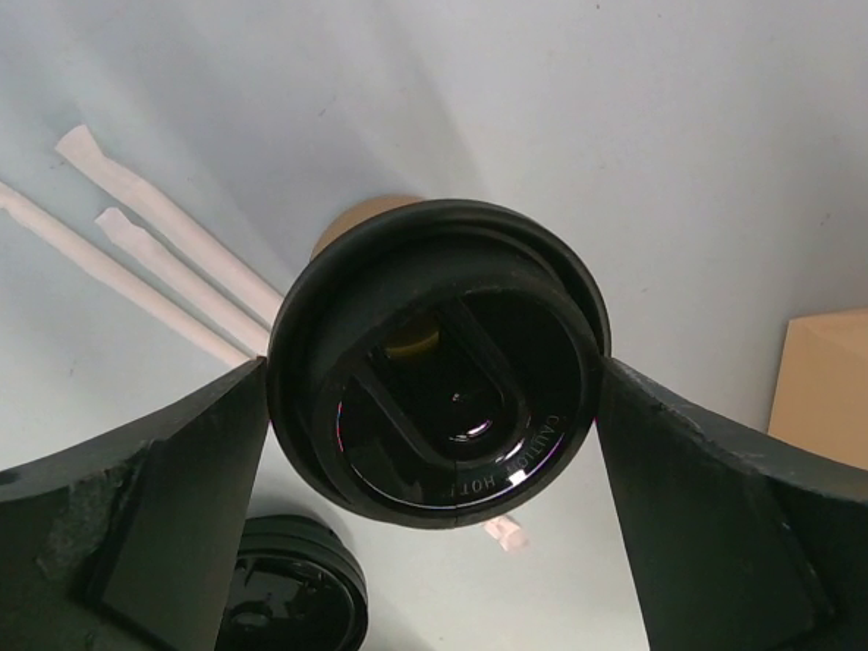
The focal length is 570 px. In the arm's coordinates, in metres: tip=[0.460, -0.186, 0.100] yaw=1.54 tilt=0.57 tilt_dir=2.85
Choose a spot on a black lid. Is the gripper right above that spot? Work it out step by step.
Black lid: at (439, 365)
Where the gripper would land: (428, 371)
Error right in the picture ≈ 0.001 m
Error up in the picture ≈ 0.006 m
Picture right, in the arm's axes = (cos(yaw), sin(yaw)) = (cos(1.54), sin(1.54)) = (0.031, 1.000)
Picture up, in the arm's axes = (-sin(yaw), cos(yaw)) = (-1.000, 0.031)
Move = error right × picture right + error up × picture up = 0.001 × (0.031, 1.000) + 0.006 × (-1.000, 0.031) = (-0.006, 0.001) m
New position = tip + move = (0.460, -0.186) + (-0.006, 0.001) = (0.454, -0.185) m
Distance to move = √((-0.006)² + 0.001²) = 0.006 m
Lined up (within 0.02 m)? 0.006 < 0.02, so yes
